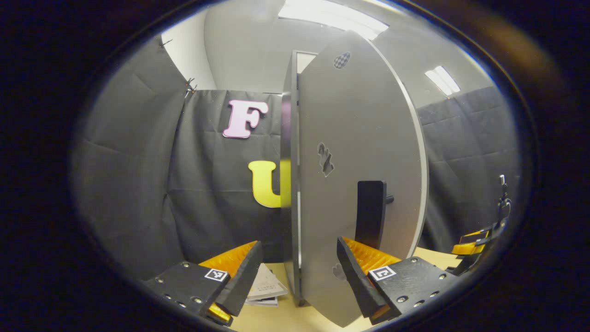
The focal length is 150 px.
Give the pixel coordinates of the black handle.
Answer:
(371, 212)

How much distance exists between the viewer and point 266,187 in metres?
0.87

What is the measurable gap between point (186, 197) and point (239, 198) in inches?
13.43

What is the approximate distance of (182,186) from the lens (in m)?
0.69

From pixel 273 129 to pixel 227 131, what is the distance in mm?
309

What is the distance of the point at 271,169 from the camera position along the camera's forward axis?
90.2 cm

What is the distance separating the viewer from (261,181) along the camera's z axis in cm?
86.4

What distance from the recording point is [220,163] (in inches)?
31.83

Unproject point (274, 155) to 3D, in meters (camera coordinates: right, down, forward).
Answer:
(-0.135, -0.094, 0.930)

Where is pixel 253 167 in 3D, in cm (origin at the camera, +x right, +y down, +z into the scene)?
(-25.5, -0.4, 86.8)

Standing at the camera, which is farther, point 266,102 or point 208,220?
point 266,102

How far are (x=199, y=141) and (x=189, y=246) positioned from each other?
775 mm

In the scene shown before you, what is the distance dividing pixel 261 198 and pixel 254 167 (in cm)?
22.0

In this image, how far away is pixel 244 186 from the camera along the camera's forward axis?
83.1cm

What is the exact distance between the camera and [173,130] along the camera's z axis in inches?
27.42

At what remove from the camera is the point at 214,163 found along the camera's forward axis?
0.79 meters
